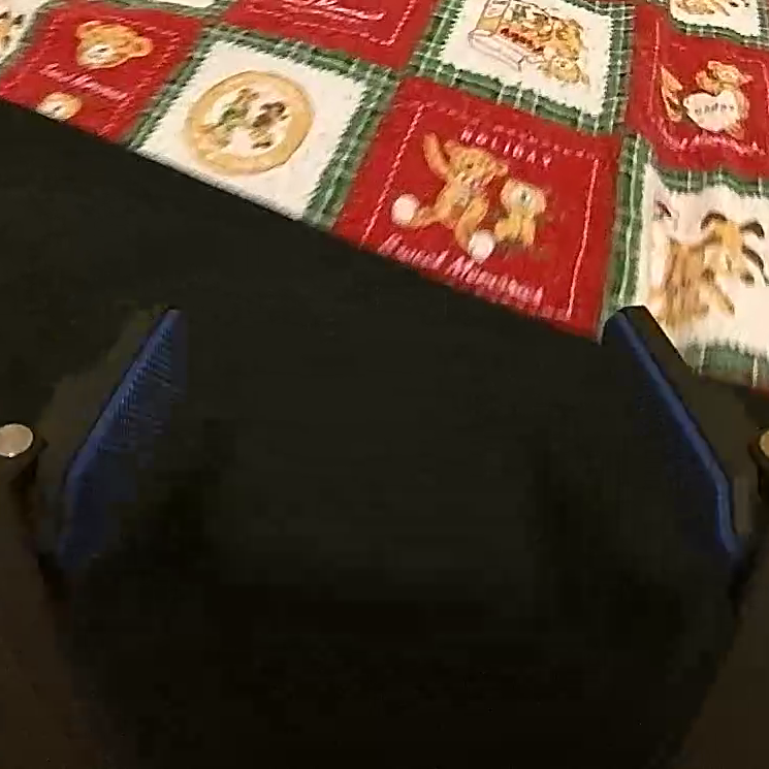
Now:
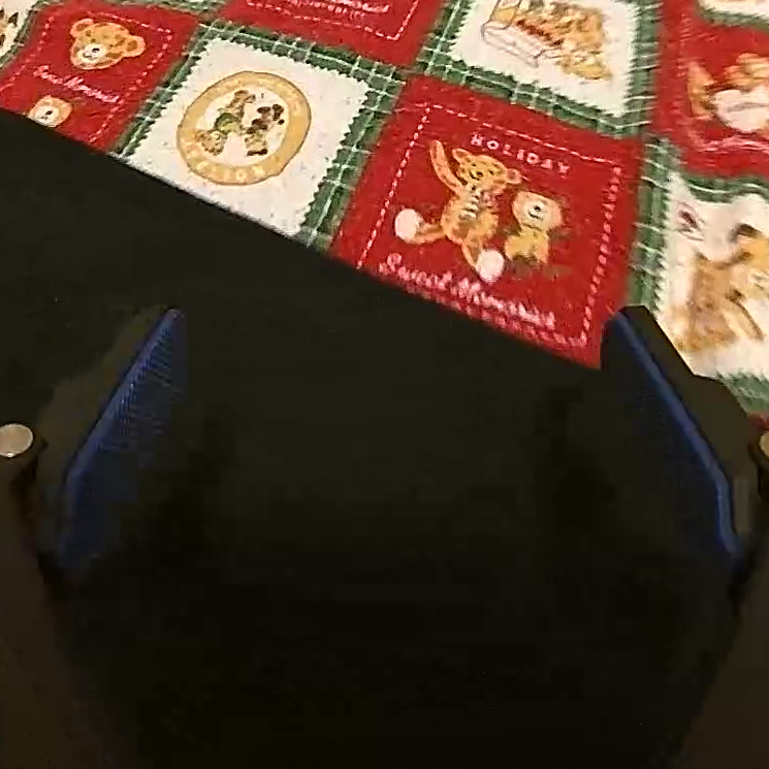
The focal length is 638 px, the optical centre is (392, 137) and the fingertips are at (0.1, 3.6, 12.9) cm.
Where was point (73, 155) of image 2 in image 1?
[79, 150]
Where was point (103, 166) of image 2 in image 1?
[111, 159]
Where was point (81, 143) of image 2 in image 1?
[91, 135]
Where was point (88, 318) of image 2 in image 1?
[92, 314]
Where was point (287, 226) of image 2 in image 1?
[293, 210]
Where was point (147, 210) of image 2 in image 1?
[150, 204]
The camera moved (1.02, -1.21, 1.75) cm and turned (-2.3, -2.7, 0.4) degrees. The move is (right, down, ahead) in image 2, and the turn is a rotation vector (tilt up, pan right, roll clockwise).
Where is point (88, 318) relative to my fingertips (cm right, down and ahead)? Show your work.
Same point in image 1: (92, 314)
Lens distortion: too large to triangulate
Depth ≈ 17.5 cm
Right of the camera ≈ -9.4 cm
Down from the camera ≈ 5.6 cm
From the fingertips = (right, down, depth) − fingertips = (-9.4, 5.6, 17.5) − (0.1, 3.6, 12.9) = (-9.5, 2.0, 4.6) cm
Between the fingers? no
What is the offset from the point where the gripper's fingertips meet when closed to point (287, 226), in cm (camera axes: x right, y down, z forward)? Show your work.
Same point in image 1: (293, 210)
Lens distortion: small
With the camera's turn undone = (293, 210) rotated by (2.3, 2.7, -0.4) degrees = (324, 184)
Shift in y = 184 − 226 = -42 px
Pixels from centre = 184 − 137 = 47 px
Depth = (focal length × move down − pixels from centre × move ahead) / shift = (638 × (-1.21) − 47 × 1.75) / (-42) = (-771.98 − 82.25) / (-42) = -854.23 / (-42) = 20.3 cm
Right of the camera = (x − centre x) × depth / focal length = (287 − 392) × 20.3 / 638 = -3.3 cm
Down from the camera = (y − centre y) × depth / focal length = (226 − 137) × 20.3 / 638 = 2.8 cm
From the fingertips = (right, down, depth) − fingertips = (-3.3, 2.8, 20.3) − (0.1, 3.6, 12.9) = (-3.4, -0.8, 7.4) cm
Between the fingers? no
